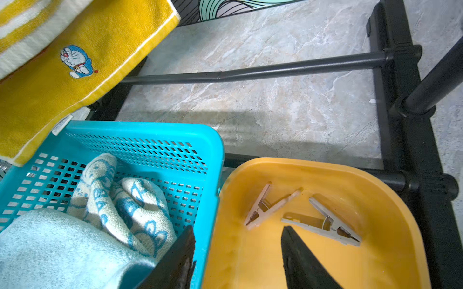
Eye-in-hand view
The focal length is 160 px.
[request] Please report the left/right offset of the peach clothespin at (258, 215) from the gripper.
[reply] Should be 2.8 cm to the right.
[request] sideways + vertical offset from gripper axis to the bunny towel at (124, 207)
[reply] The gripper should go 16.5 cm to the left and 9.7 cm down.
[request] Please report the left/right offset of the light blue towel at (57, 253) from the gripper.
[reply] Should be 23.0 cm to the left.
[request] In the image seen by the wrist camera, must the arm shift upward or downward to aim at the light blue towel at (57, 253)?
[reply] Down, in the camera frame.
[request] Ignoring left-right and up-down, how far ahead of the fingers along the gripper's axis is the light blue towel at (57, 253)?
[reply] Approximately 6.2 cm.
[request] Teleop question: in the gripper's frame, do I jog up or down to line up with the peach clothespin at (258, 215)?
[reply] It's down.
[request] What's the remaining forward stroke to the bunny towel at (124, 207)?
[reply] Around 11.0 cm forward.
